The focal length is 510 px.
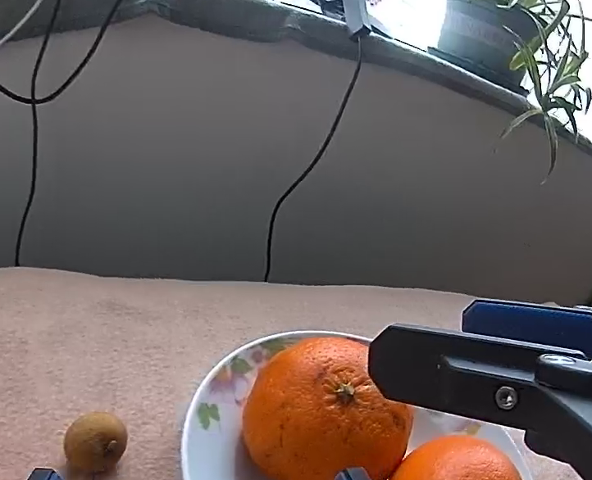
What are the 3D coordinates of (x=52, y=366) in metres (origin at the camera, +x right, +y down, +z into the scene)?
(-0.122, 0.061, 0.225)

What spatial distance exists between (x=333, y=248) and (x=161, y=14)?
0.297 meters

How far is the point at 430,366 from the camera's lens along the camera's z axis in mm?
114

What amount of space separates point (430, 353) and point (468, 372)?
1.3cm

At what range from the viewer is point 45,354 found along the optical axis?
0.229 m

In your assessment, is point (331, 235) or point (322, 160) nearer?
point (322, 160)

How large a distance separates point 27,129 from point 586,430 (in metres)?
0.415

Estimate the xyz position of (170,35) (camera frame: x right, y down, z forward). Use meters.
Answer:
(-0.093, -0.172, 0.382)

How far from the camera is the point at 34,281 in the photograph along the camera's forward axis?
0.912 feet

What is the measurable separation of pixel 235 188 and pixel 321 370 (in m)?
0.297

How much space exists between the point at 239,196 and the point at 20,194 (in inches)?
7.79

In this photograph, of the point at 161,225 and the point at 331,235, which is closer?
the point at 161,225

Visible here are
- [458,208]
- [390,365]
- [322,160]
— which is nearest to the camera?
[390,365]

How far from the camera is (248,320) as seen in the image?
1.026 feet

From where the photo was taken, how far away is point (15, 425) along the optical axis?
18.7 centimetres

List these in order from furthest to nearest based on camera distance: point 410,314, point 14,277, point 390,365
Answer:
point 410,314 > point 14,277 > point 390,365

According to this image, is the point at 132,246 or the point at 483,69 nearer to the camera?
the point at 132,246

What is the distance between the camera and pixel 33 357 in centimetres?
22.4

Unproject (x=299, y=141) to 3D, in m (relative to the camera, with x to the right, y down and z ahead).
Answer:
(0.005, -0.093, 0.471)

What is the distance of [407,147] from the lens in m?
0.522

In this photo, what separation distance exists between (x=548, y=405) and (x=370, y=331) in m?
0.263

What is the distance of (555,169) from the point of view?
2.060 feet

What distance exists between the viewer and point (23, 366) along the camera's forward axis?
0.216 m
